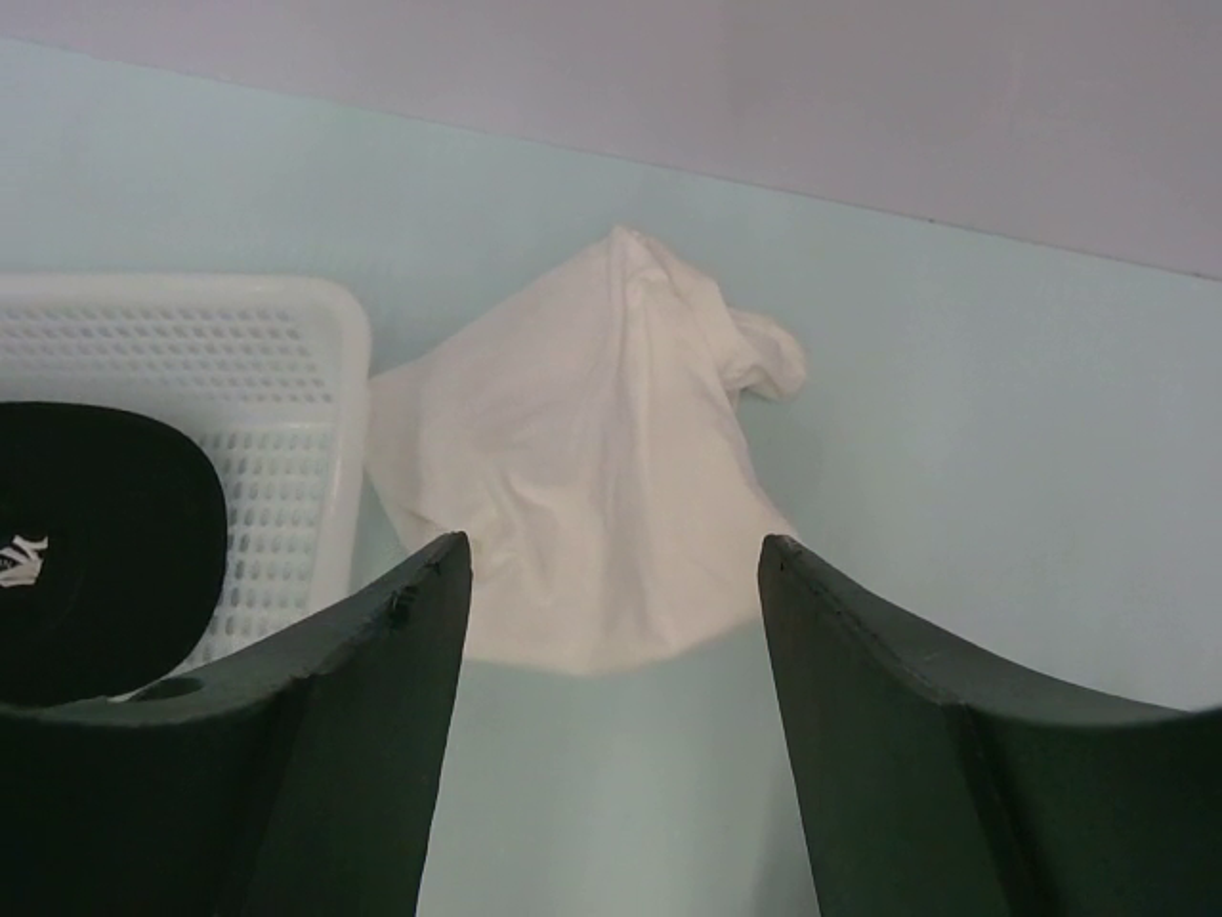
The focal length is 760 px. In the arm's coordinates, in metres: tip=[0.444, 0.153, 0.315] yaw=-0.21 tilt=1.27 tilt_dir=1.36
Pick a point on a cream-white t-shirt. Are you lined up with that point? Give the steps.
Cream-white t-shirt: pixel (575, 480)
Spot straight below the gripper: (610, 660)
Error right in the picture ≈ -0.017 m
Error up in the picture ≈ 0.088 m
Picture right, in the arm's axes = (cos(yaw), sin(yaw)) = (cos(-0.21), sin(-0.21)) = (0.978, -0.208)
Picture up, in the arm's axes = (-sin(yaw), cos(yaw)) = (0.208, 0.978)
Move = error right × picture right + error up × picture up = -0.017 × (0.978, -0.208) + 0.088 × (0.208, 0.978) = (0.002, 0.090) m
New position = tip + move = (0.444, 0.153) + (0.002, 0.090) = (0.446, 0.243) m
Distance to move = √(0.002² + 0.090²) = 0.090 m
Lined up (within 0.02 m)? 0.090 ≥ 0.02, so no
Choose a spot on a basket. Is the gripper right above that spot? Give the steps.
Basket: pixel (251, 308)
Spot straight below the gripper: (610, 660)
Error right in the picture ≈ -0.188 m
Error up in the picture ≈ 0.175 m
Picture right, in the arm's axes = (cos(yaw), sin(yaw)) = (cos(-0.21), sin(-0.21)) = (0.978, -0.208)
Picture up, in the arm's axes = (-sin(yaw), cos(yaw)) = (0.208, 0.978)
Move = error right × picture right + error up × picture up = -0.188 × (0.978, -0.208) + 0.175 × (0.208, 0.978) = (-0.147, 0.210) m
New position = tip + move = (0.444, 0.153) + (-0.147, 0.210) = (0.297, 0.363) m
Distance to move = √((-0.147)² + 0.210²) = 0.256 m
Lined up (within 0.02 m)? 0.256 ≥ 0.02, so no
